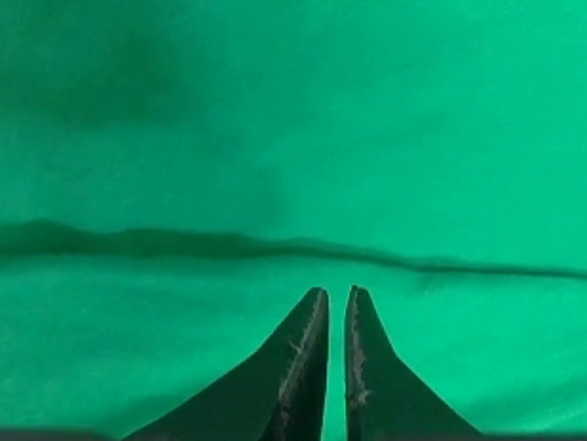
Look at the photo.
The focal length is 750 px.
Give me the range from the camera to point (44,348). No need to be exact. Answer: Depth: 18 centimeters.
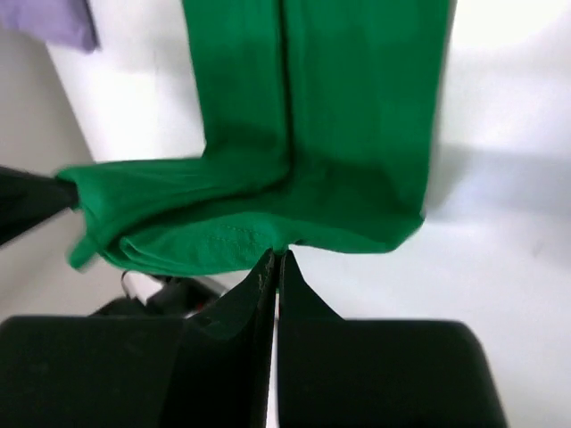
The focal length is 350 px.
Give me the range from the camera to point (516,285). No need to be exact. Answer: Depth: 21 centimeters.
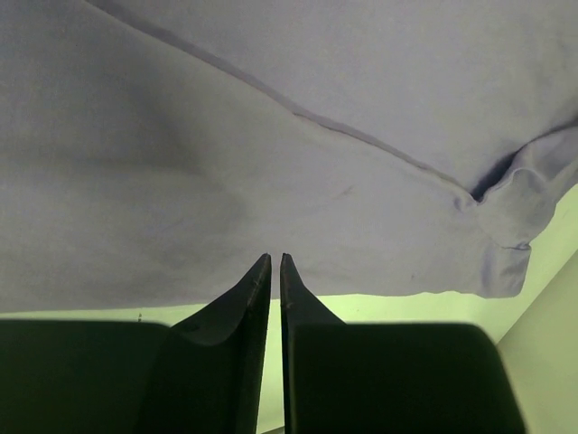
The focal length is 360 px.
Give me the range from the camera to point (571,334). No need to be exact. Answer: Depth: 69 centimeters.
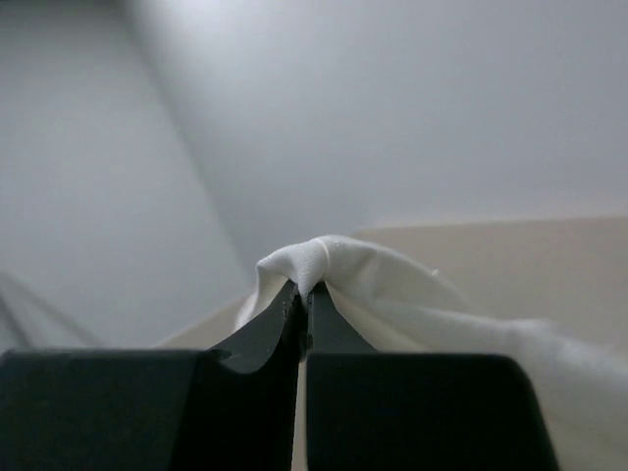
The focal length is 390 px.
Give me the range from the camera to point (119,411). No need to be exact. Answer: Depth: 3 centimeters.
